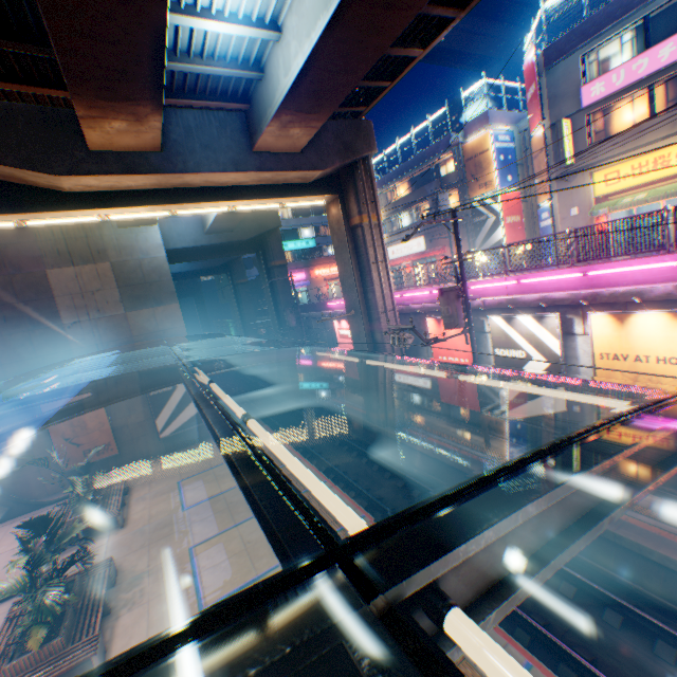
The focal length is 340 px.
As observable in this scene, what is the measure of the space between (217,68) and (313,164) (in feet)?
16.6

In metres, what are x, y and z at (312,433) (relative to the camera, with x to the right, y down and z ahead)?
(-1.76, 6.42, 22.94)

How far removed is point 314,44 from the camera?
27.4 feet

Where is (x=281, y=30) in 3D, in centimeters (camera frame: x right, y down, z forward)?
(-158, -860, 944)

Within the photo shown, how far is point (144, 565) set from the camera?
11.7 meters

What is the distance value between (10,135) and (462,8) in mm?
14082

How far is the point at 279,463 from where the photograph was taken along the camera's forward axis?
1692cm

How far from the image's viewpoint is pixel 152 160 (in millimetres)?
11734

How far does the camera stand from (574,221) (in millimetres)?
20250

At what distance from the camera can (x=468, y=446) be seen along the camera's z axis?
1499cm

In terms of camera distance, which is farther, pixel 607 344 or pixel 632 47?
pixel 632 47

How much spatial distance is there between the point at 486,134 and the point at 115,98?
85.9ft

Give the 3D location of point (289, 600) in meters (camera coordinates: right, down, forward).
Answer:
(-0.15, 0.79, 1.03)

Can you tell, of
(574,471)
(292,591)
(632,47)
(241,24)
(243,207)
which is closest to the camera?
(292,591)

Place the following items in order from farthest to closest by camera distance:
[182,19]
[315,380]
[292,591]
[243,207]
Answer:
[315,380], [243,207], [182,19], [292,591]

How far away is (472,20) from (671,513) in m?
44.8

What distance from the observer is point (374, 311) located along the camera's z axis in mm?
17375

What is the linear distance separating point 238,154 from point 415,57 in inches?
287

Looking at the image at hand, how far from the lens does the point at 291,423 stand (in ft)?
83.5

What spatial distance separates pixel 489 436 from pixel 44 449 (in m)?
23.3

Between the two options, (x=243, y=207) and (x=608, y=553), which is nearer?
(x=608, y=553)

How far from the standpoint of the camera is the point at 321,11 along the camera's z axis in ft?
25.6

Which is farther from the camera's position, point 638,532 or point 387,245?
point 387,245
